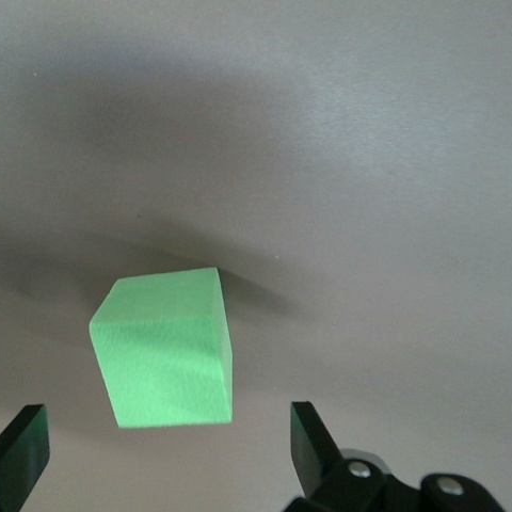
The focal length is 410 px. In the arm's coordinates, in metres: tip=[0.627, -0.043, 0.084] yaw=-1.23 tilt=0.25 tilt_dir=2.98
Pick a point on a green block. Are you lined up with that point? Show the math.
Green block: pixel (158, 328)
Spot straight below the gripper: (181, 364)
Offset right in the picture ≈ -0.009 m
Offset up in the picture ≈ 0.018 m
Picture right, in the arm's axes = (cos(yaw), sin(yaw)) = (cos(-1.23), sin(-1.23)) = (0.334, -0.942)
Picture up, in the arm's axes = (-sin(yaw), cos(yaw)) = (0.942, 0.334)
Move = offset right × picture right + offset up × picture up = -0.009 × (0.334, -0.942) + 0.018 × (0.942, 0.334) = (0.014, 0.014) m
Target = tip + move = (0.627, -0.043) + (0.014, 0.014) = (0.641, -0.029) m
Distance to move = √(0.014² + 0.014²) = 0.01980 m
Lined up (within 0.02 m)? 0.01980 < 0.02, so yes
